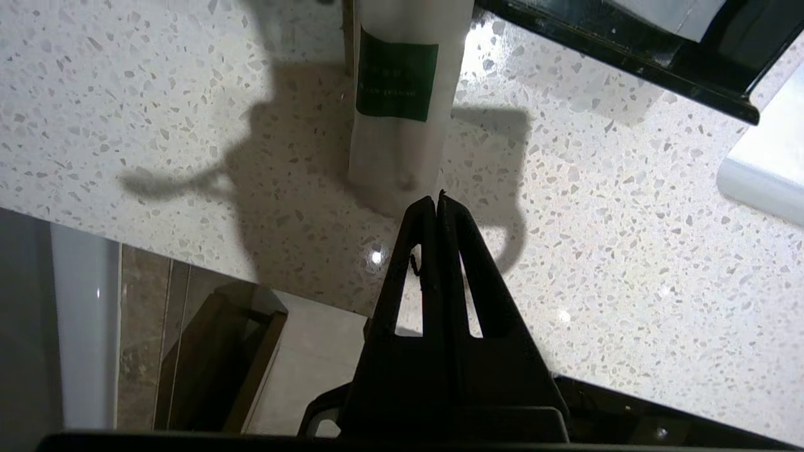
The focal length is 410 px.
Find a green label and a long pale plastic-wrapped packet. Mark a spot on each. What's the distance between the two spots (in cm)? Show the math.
Green label: pixel (397, 64), depth: about 12.2 cm
Long pale plastic-wrapped packet: pixel (411, 32), depth: about 11.5 cm
Gap in the image plane: about 0.7 cm
Depth gap = 12.2 - 11.5 = 0.7 cm
Straight-line distance = sqrt(gap in the image plane^2 + depth gap^2) = sqrt(0.7^2 + 0.7^2) = 1.0 cm
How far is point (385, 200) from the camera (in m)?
0.189
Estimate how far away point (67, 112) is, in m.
0.175
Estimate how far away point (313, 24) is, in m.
0.155
